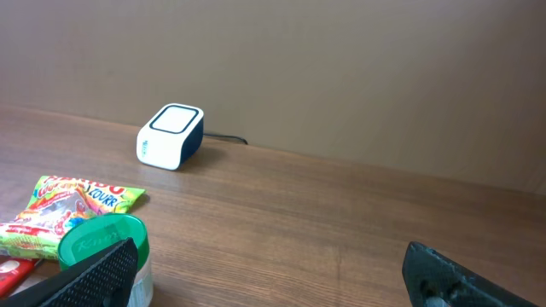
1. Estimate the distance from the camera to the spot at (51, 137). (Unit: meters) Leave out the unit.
0.558
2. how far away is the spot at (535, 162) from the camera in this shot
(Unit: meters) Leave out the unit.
0.566
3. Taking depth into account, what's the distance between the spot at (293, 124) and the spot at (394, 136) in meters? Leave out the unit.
0.215
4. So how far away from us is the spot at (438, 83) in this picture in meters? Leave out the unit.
0.531
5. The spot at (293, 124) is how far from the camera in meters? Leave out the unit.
0.609
